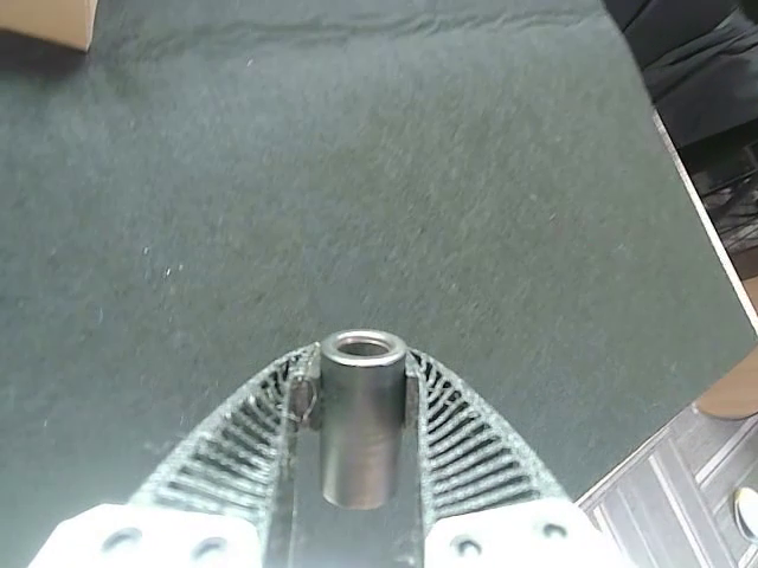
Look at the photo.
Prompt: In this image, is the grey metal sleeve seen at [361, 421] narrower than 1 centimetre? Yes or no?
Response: No.

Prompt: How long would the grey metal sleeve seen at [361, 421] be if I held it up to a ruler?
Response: Somewhere around 4.3 centimetres.

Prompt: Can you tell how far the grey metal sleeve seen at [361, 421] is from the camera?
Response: The camera is 12.3 centimetres from the grey metal sleeve seen at [361, 421].

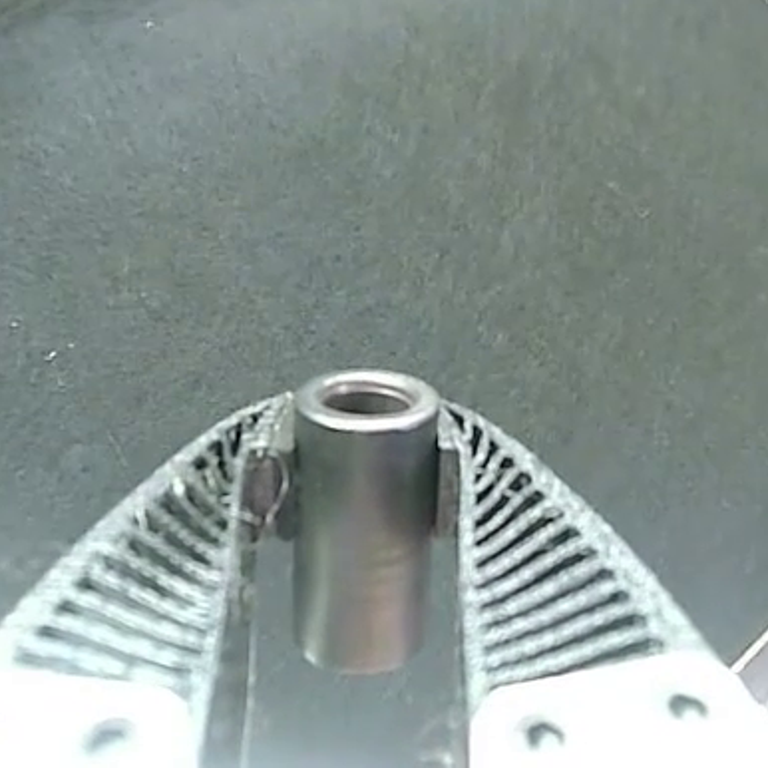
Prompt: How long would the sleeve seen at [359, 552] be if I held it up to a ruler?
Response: Somewhere around 4.3 centimetres.

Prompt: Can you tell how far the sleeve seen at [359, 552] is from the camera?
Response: The camera is 12.4 centimetres from the sleeve seen at [359, 552].

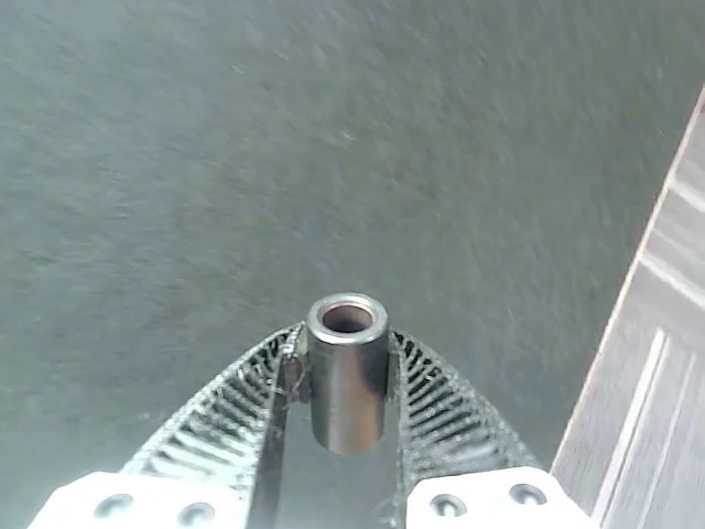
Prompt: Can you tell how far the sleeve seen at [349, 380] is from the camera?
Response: The camera is 11.6 centimetres from the sleeve seen at [349, 380].

